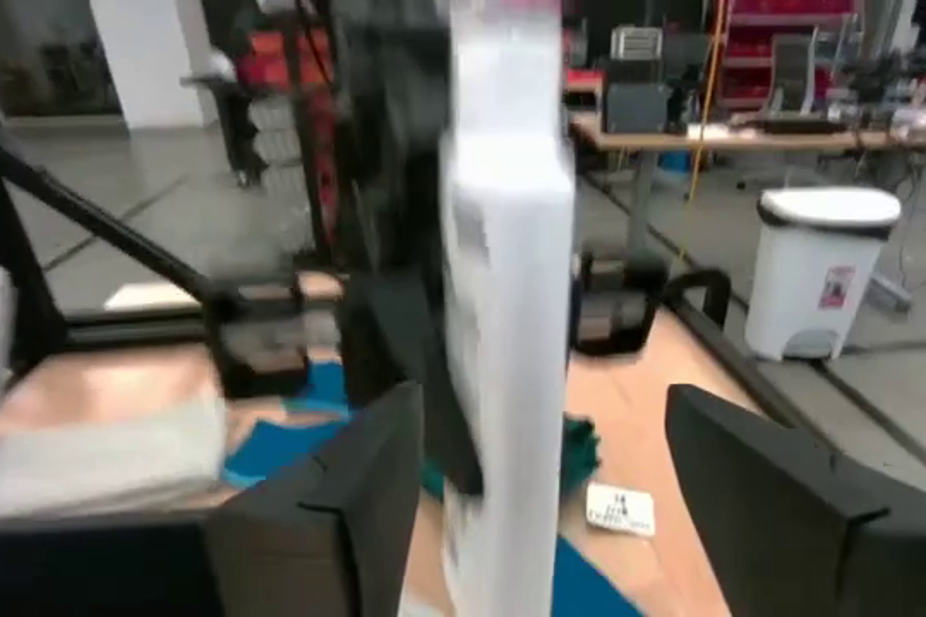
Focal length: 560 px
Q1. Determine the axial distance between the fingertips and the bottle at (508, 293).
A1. about 1 inch

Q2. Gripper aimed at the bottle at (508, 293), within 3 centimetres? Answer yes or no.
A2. yes

